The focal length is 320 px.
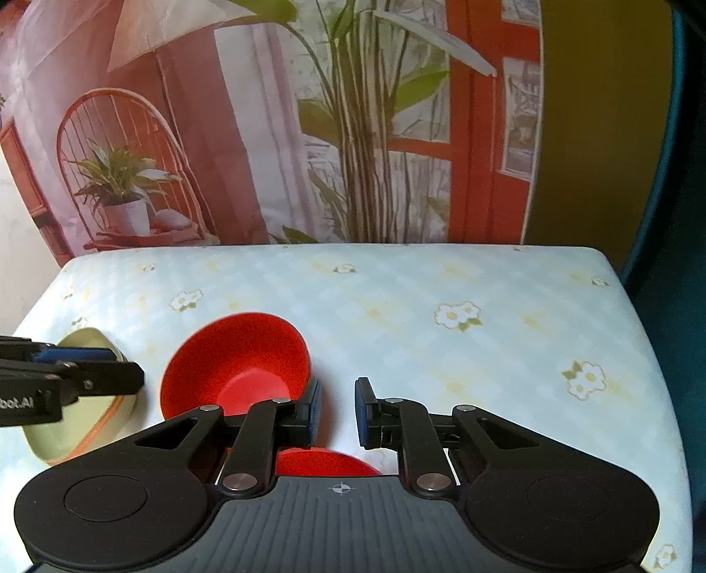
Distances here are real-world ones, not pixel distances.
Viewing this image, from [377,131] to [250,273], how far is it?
24.2 centimetres

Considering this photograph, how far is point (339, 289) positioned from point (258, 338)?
0.12 m

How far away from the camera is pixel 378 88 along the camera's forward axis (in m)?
0.32

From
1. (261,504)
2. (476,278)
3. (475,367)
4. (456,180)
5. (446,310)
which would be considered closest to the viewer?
(261,504)

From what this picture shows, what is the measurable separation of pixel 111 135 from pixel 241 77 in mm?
309

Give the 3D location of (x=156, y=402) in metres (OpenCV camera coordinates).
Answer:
(-0.178, 0.093, 0.283)

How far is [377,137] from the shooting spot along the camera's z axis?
14.67 inches

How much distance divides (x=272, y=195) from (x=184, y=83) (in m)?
0.23

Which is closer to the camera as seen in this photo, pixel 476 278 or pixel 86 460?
pixel 86 460

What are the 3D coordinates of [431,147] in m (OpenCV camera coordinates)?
(0.115, -0.196, 0.359)

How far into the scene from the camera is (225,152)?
1.465 feet

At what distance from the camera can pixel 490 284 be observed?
335 millimetres

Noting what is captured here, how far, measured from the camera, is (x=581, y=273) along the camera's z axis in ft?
1.06

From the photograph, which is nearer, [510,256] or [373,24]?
[373,24]

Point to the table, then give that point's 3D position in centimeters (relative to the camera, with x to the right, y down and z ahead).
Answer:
[441,282], at (11.3, -2.8, 34.8)

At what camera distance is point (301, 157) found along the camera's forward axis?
427 millimetres

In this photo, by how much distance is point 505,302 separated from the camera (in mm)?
312

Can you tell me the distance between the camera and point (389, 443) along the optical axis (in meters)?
0.10
